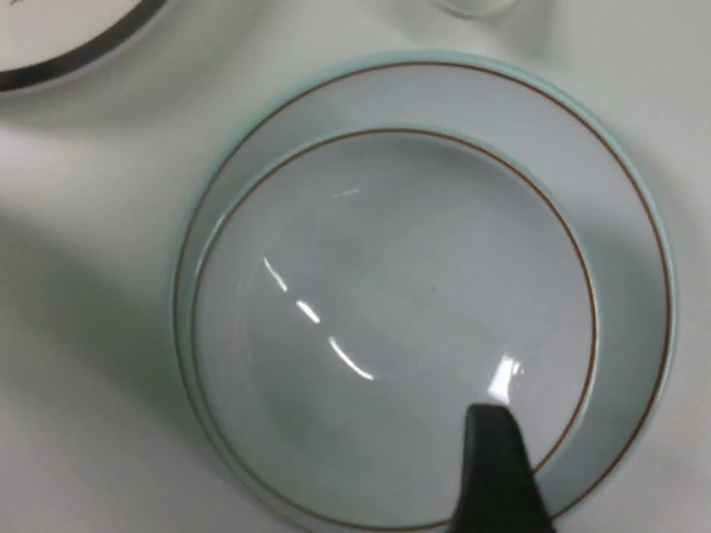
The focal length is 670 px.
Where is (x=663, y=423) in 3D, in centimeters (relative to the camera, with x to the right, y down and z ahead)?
(11.7, 6.0, 25.2)

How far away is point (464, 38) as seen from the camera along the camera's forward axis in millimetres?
267

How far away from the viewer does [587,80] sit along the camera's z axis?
262 mm

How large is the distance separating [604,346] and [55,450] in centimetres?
21.5

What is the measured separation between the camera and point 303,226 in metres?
0.260

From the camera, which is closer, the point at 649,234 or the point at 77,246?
the point at 649,234

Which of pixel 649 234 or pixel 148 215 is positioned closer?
pixel 649 234

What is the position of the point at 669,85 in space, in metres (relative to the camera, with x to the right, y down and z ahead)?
(0.123, -0.071, 0.261)

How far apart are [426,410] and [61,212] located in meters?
0.165

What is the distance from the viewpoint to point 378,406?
256mm

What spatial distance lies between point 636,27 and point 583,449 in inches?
6.48

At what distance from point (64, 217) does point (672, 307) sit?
0.778 feet

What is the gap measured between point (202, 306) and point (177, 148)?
0.222 ft

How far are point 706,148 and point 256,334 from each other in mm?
188

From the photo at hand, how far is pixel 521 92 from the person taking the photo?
0.805 feet

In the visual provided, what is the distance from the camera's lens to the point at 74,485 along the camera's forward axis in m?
0.266

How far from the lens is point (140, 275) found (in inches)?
10.68

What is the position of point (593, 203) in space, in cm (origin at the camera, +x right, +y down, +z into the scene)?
(8.8, -2.3, 24.5)

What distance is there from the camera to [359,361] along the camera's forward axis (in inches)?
10.17

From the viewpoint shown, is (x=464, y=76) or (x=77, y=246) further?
(x=77, y=246)

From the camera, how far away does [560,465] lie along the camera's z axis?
0.793ft
